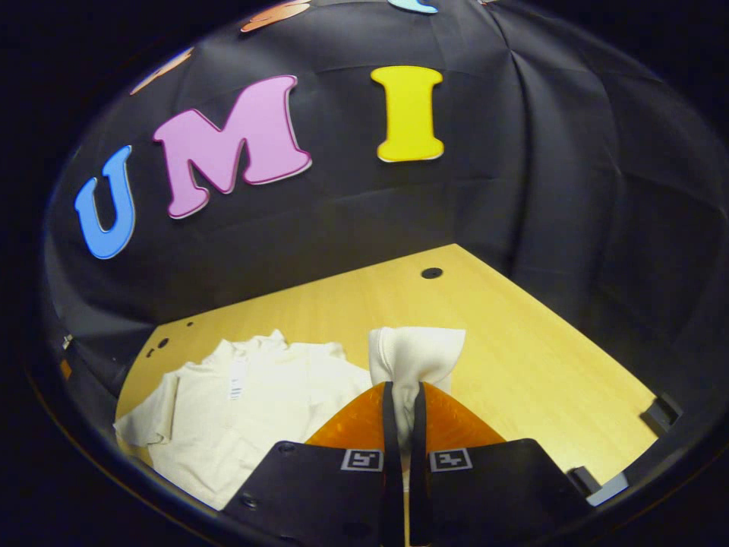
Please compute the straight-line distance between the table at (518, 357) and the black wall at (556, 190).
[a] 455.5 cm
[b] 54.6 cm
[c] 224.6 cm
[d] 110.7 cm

b

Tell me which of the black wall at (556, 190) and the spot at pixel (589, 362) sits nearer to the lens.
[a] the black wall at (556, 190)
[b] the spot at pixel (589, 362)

b

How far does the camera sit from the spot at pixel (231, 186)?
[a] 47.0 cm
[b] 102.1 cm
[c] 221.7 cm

a

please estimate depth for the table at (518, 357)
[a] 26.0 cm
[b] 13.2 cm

a

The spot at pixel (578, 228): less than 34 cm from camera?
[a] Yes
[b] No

b

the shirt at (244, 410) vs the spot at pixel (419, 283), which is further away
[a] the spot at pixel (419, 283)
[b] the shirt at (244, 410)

a

